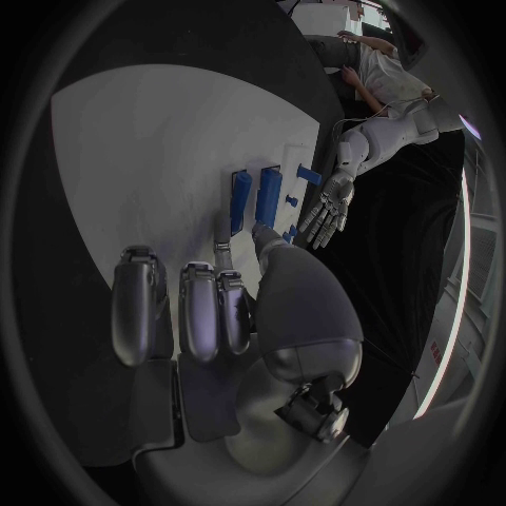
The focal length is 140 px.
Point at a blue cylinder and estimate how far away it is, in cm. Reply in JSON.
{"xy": [268, 197], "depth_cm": 14.9}
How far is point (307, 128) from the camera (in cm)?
21.2
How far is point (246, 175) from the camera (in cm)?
11.4
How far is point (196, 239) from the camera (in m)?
0.13
